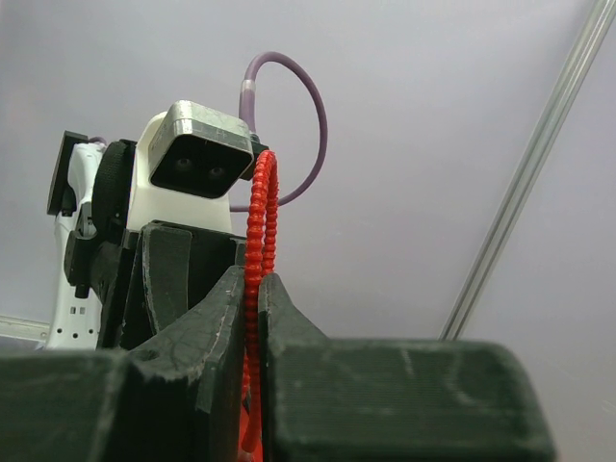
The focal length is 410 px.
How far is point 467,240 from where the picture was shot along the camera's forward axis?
942 mm

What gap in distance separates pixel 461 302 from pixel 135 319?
3.001 ft

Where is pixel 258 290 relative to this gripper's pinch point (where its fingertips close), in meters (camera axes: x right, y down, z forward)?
(0.005, 0.000, -0.029)

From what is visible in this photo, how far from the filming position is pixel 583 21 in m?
0.853

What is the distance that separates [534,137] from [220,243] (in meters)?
0.886

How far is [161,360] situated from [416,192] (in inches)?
33.21

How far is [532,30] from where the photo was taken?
0.830 metres

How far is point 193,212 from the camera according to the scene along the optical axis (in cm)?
21.3

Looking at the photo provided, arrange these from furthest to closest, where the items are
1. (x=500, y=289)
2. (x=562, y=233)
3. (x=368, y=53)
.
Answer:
1. (x=500, y=289)
2. (x=562, y=233)
3. (x=368, y=53)

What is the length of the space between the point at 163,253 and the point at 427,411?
164 mm

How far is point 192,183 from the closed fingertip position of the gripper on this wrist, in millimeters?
81

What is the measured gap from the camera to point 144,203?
0.651ft

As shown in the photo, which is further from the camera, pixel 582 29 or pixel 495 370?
pixel 582 29

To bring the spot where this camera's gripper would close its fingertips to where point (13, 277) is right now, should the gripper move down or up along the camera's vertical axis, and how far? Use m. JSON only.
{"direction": "down", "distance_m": 0.067}

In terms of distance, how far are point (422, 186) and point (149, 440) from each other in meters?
0.871

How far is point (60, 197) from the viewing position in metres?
0.472

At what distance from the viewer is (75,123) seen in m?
0.651

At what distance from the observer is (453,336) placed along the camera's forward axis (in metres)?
0.992

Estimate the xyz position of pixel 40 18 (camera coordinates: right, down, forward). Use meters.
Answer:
(-0.411, -0.328, 0.594)

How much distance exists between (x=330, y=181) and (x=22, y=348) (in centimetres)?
62.1

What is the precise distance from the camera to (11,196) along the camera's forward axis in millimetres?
654

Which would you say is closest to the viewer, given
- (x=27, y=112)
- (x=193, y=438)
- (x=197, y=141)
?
(x=193, y=438)

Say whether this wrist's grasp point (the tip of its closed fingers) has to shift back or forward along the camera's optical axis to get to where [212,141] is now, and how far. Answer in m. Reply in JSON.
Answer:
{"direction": "forward", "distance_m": 0.037}

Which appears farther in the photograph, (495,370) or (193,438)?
(193,438)

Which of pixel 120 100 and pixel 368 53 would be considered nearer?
pixel 120 100

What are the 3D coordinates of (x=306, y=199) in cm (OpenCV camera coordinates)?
(-0.5, -6.1, 80.8)

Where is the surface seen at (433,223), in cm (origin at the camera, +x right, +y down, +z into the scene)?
(26.4, -1.6, 90.5)
